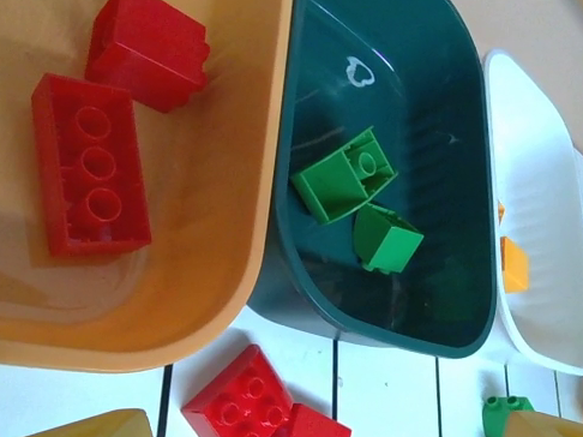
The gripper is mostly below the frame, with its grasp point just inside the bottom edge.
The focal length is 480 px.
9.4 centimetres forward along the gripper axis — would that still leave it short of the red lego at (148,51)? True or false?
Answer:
True.
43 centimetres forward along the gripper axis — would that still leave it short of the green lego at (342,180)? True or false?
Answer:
False.
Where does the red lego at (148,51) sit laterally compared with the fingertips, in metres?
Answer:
Approximately 0.072 metres to the left.
